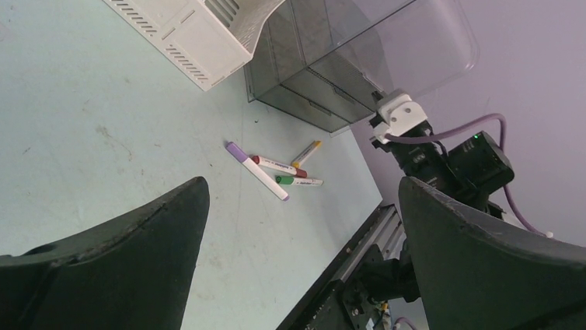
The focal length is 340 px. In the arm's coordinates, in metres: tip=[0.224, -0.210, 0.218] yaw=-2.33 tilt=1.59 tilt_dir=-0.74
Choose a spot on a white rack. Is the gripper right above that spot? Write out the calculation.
White rack: pixel (200, 14)
Going straight down, the gripper lands at: (79, 283)
Gap right in the image: about -0.021 m (measured parallel to the ground, though from here the point appears right of the landing spot)
Gap up in the image: about 0.272 m
Image right, in the arm's axes = (cos(yaw), sin(yaw)) = (cos(-2.33), sin(-2.33)) = (-0.688, -0.725)
Image up, in the arm's axes = (-sin(yaw), cos(yaw)) = (0.725, -0.688)
Move = gap right * image right + gap up * image up = -0.021 * (-0.688, -0.725) + 0.272 * (0.725, -0.688) = (0.212, -0.172) m
Target = tip + move = (0.224, -0.210) + (0.212, -0.172) = (0.436, -0.382) m
Length of the move = sqrt(0.212^2 + (-0.172)^2) = 0.273 m
Lined up (within 0.02 m)? 0.273 >= 0.02, so no
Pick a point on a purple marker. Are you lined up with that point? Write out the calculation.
Purple marker: pixel (236, 151)
Going straight down, the gripper lands at: (79, 283)
Gap right in the image: about 0.116 m
Gap up in the image: about 0.199 m
Image right, in the arm's axes = (cos(yaw), sin(yaw)) = (cos(-2.33), sin(-2.33)) = (-0.688, -0.725)
Image up, in the arm's axes = (-sin(yaw), cos(yaw)) = (0.725, -0.688)
Move = gap right * image right + gap up * image up = 0.116 * (-0.688, -0.725) + 0.199 * (0.725, -0.688) = (0.064, -0.221) m
Target = tip + move = (0.224, -0.210) + (0.064, -0.221) = (0.288, -0.431) m
Length of the move = sqrt(0.064^2 + (-0.221)^2) = 0.230 m
Lined up (within 0.02 m)? 0.230 >= 0.02, so no
